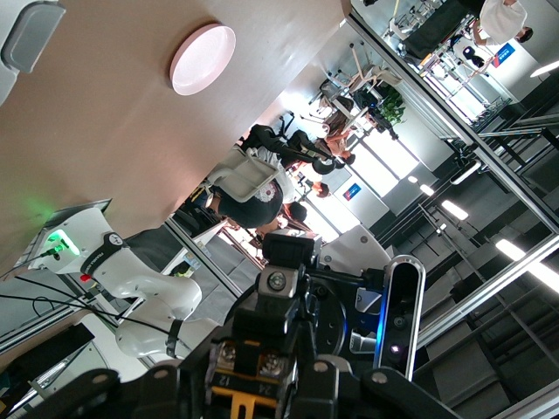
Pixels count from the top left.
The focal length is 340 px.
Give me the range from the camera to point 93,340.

Approximately 1745 millimetres.

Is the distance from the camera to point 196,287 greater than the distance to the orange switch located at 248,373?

Yep.

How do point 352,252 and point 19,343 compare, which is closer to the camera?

The closer one is point 352,252.

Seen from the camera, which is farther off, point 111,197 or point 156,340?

It's point 111,197.

